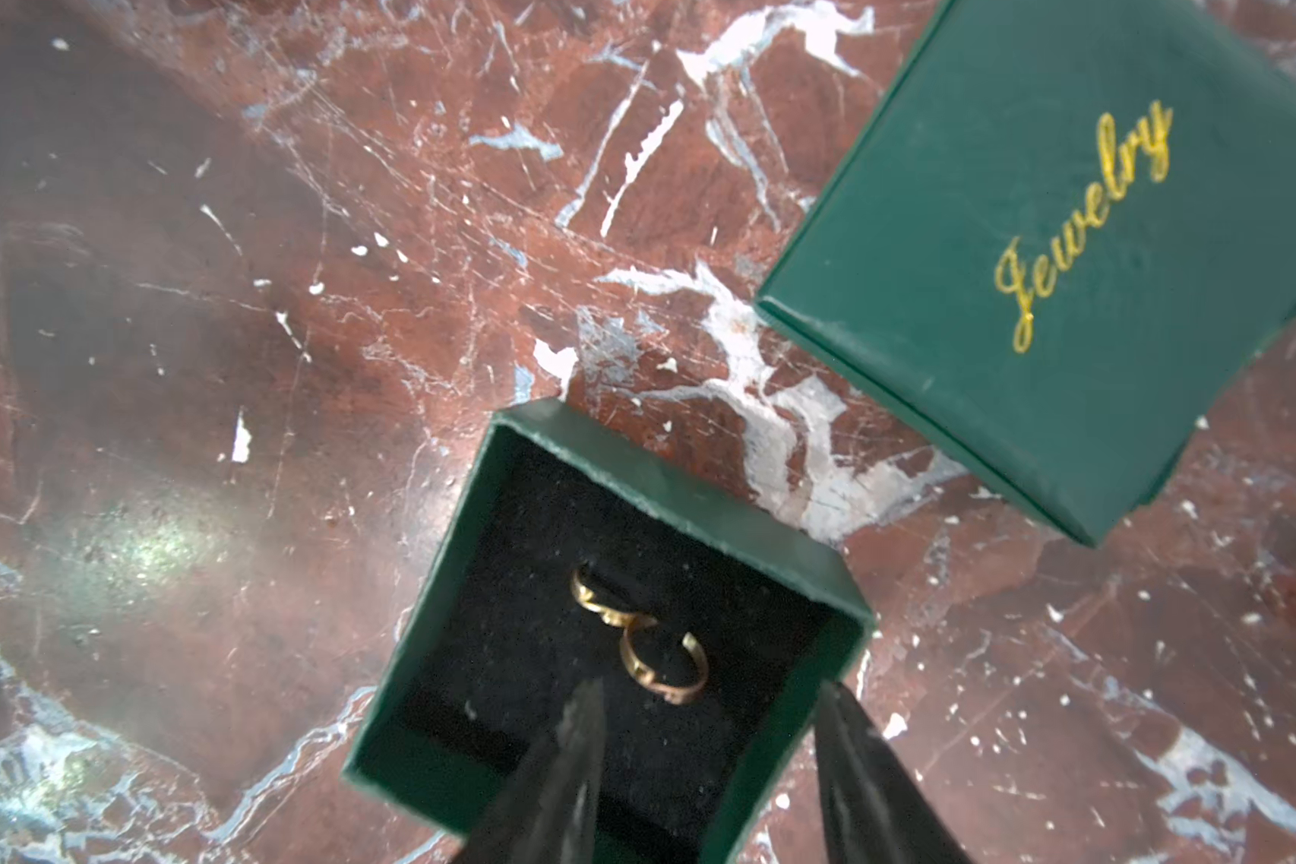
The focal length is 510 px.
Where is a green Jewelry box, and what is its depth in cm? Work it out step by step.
Location: (1093, 200)
Opposite edges: (888, 92), (1247, 359)
Apparent span = √((1247 - 888)² + (359 - 92)²) = 447 px
Physical span ≈ 8.2 cm
Distance = focal length × physical span / apparent span = 510 × 8.2 / 447 = 9.4 cm
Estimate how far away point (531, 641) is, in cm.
12.2
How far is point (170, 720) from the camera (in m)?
0.15
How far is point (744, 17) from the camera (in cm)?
11.4
